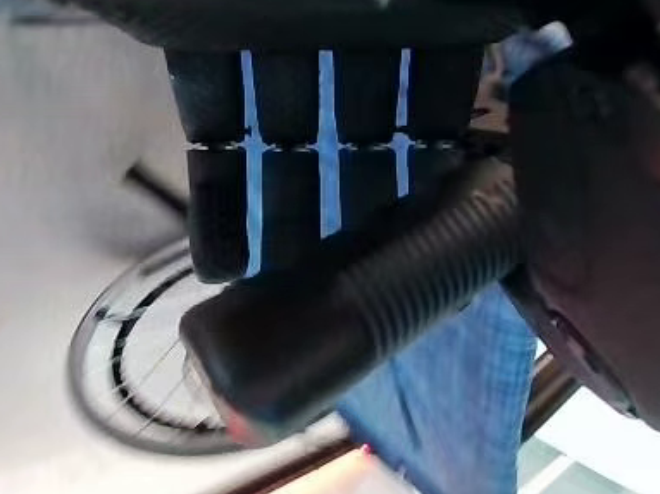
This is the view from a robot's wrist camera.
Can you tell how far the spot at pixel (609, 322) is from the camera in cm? 7.4 centimeters.
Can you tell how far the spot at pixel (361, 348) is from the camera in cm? 9.5 centimeters.
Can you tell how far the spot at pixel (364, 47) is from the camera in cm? 9.8 centimeters.
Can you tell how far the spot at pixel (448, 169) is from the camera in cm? 11.4 centimeters.
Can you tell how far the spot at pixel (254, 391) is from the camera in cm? 9.4 centimeters.
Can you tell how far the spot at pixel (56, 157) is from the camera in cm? 75.6 centimeters.
